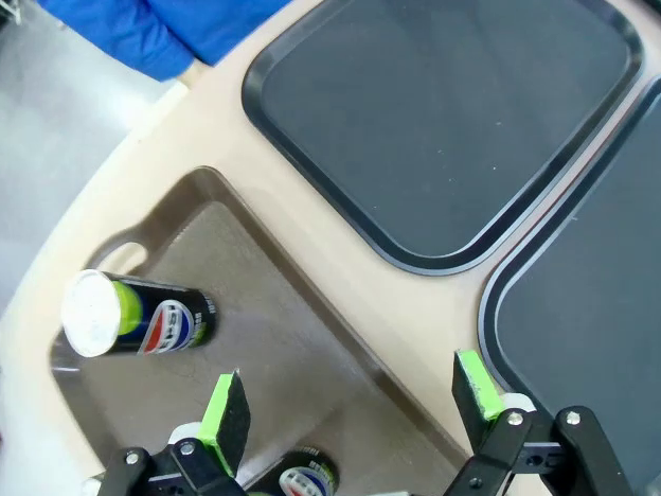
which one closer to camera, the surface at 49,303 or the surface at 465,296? The surface at 465,296
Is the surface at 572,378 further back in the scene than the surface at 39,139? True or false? False
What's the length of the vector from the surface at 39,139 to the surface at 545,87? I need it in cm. 190.7 cm
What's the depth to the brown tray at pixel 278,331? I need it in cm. 28.7 cm
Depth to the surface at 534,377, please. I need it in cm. 24.0 cm
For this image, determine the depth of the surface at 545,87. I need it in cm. 26.5 cm
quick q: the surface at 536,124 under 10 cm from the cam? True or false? False
